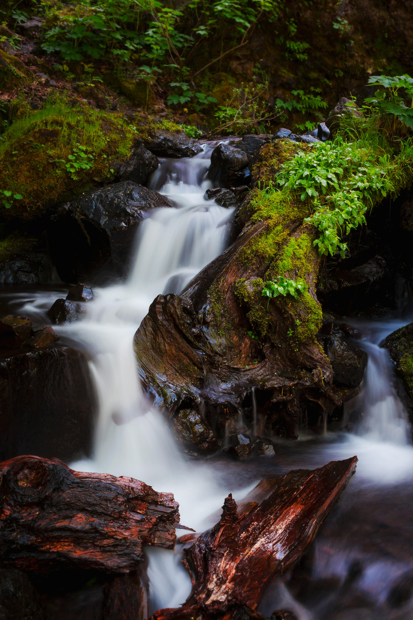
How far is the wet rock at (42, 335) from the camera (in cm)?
366.8
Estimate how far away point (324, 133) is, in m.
7.039
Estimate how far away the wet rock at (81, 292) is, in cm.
519.1
